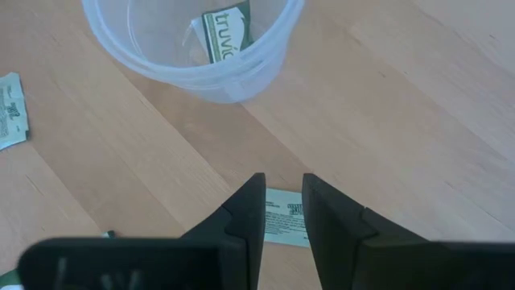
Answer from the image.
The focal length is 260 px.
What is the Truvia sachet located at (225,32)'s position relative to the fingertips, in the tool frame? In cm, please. Left by 3.4 cm / up by 6.5 cm / forward by 12.0 cm.
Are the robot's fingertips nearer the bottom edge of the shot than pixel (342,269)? No.
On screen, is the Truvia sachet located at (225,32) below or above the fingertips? Above.
